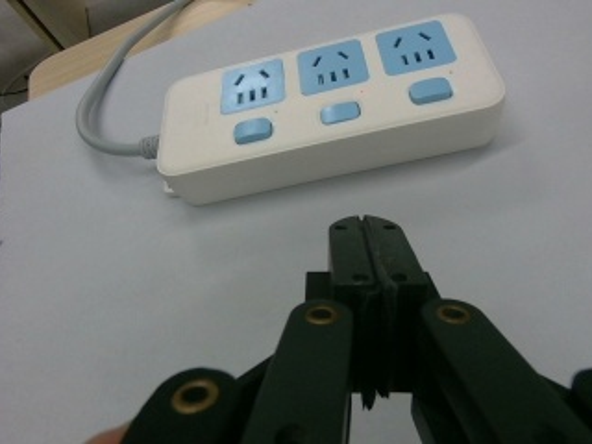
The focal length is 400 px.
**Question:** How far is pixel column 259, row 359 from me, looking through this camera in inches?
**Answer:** 6.6 inches.

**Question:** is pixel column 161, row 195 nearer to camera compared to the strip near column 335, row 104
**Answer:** No.

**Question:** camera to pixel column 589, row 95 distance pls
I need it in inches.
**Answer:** 7.5 inches.

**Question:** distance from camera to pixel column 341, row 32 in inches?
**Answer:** 10.4 inches.

